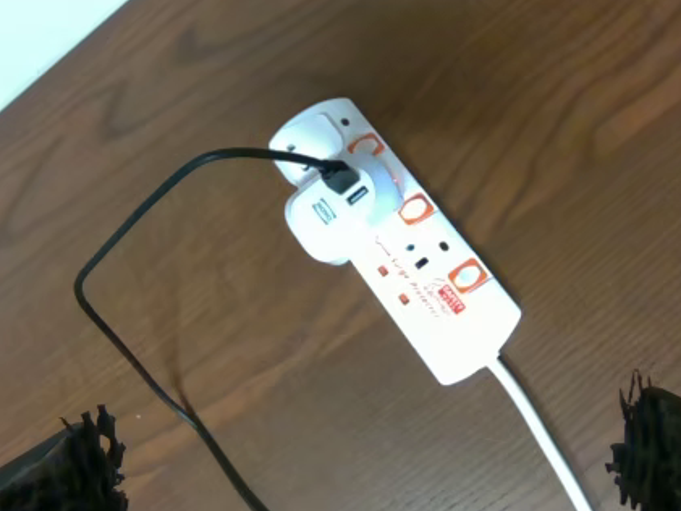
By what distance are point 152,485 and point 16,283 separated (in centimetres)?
20.6

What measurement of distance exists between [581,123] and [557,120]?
0.051 ft

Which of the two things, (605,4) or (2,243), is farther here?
(2,243)

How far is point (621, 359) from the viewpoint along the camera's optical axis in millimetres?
314

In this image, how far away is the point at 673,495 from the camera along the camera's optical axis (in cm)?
8.0

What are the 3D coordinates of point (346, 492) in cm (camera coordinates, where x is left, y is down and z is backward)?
(-0.4, 15.6, -34.2)

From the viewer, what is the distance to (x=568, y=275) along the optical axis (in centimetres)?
33.2

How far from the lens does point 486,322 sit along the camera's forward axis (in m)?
0.315

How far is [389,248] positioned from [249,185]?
128 mm

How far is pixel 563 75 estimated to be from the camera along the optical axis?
1.167 feet

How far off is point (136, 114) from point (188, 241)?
124mm

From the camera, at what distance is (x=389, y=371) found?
0.349 meters

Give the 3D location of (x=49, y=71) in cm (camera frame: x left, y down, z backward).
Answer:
(26.0, -16.4, -47.1)

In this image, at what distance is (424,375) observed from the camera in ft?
1.123

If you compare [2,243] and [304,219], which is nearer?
[304,219]

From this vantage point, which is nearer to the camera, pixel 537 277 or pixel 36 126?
pixel 537 277

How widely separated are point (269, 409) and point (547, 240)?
220mm

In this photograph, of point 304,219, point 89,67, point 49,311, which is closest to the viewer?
point 304,219

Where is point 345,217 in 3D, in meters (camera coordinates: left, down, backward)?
(-0.003, -0.023, -0.314)

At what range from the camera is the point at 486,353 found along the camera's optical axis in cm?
31.3

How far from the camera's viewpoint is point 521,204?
1.140ft

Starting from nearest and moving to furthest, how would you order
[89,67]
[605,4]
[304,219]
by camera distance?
[304,219]
[605,4]
[89,67]

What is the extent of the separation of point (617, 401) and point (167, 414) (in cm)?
30.4
